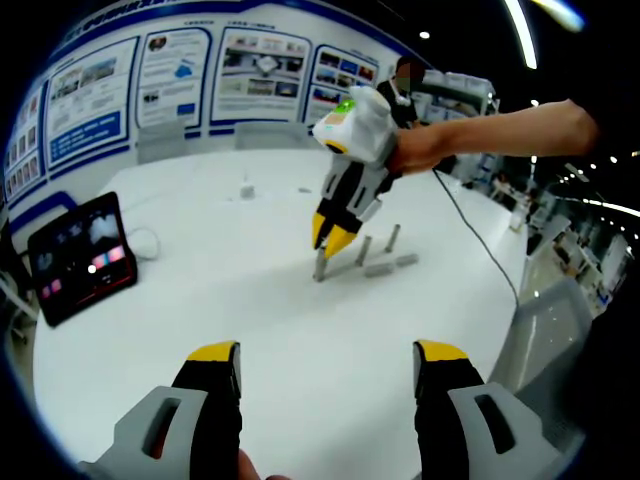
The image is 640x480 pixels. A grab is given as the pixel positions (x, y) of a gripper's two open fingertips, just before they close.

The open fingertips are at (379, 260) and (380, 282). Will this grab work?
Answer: Yes

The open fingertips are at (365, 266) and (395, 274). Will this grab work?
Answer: No

